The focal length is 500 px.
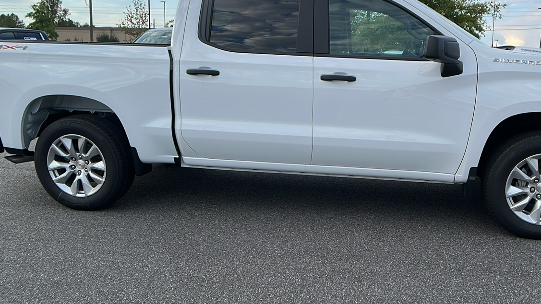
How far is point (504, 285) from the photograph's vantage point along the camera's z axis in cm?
310

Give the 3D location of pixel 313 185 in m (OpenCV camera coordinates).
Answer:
(0.47, 0.37, 5.45)

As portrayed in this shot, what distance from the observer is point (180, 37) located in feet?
14.0

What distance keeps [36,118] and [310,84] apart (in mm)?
2610

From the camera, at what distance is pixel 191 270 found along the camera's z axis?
338 centimetres

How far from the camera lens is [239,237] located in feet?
12.9

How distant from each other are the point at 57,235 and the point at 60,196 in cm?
64

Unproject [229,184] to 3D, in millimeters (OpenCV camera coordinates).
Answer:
(-446, 359, 5481)

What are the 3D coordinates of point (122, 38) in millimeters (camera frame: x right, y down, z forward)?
(-20795, -16055, 71710)

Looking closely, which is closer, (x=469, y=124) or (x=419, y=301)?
(x=419, y=301)

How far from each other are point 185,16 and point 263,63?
845 mm

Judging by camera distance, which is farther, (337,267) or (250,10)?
(250,10)

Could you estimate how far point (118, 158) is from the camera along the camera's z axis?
4.45 meters

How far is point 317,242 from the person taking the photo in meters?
3.83

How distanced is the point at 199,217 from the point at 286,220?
0.77m

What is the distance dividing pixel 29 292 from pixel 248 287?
4.34 feet

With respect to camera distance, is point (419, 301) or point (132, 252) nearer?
point (419, 301)

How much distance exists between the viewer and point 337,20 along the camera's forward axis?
13.3 feet

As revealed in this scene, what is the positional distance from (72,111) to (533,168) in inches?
160

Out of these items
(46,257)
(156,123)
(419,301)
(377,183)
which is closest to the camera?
(419,301)

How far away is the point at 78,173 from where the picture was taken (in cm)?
460

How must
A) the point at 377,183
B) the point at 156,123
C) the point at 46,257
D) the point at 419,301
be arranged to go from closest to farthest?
the point at 419,301
the point at 46,257
the point at 156,123
the point at 377,183

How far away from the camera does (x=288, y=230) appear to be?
4092 millimetres
